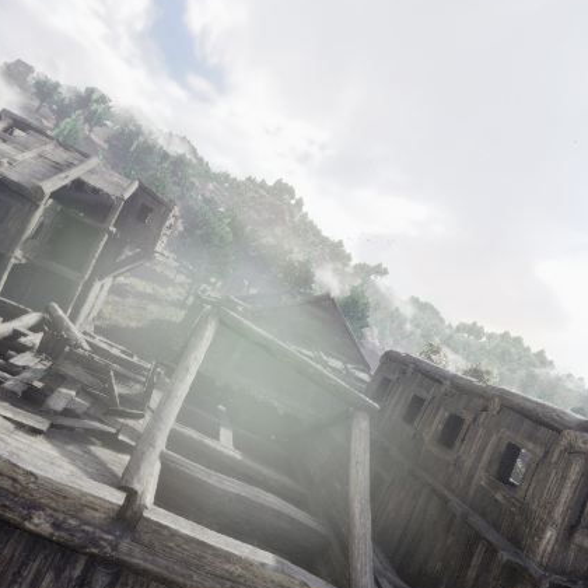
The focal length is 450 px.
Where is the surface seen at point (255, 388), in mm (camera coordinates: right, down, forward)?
(-2021, 4850, 23290)

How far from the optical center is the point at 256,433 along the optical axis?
645 inches

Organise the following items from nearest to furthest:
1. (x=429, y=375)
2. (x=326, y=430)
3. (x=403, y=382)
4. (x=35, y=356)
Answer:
(x=35, y=356) → (x=326, y=430) → (x=429, y=375) → (x=403, y=382)

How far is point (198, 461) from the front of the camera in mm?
16196

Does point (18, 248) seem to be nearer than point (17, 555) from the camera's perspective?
No

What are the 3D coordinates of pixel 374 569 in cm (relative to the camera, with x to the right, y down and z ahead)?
(172, 594, 1006)

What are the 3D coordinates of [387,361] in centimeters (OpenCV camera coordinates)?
(355, 259, 1754)

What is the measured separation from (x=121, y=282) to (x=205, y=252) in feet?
26.6

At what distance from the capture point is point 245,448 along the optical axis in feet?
45.4

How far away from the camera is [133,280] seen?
4344 cm

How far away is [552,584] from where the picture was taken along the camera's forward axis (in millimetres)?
9141

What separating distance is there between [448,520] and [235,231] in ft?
152

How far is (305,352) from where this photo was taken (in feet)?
80.9

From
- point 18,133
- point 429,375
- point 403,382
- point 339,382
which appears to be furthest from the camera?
point 18,133

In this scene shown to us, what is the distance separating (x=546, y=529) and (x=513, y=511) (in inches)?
28.9

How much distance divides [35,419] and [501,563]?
9.52 metres

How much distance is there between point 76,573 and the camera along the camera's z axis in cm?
683

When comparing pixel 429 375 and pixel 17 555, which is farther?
pixel 429 375

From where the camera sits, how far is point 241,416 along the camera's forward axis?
1585 centimetres

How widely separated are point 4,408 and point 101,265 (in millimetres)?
17228

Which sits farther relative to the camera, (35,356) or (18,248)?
(18,248)

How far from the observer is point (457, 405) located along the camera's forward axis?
1293 cm

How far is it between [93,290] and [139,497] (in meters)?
18.9
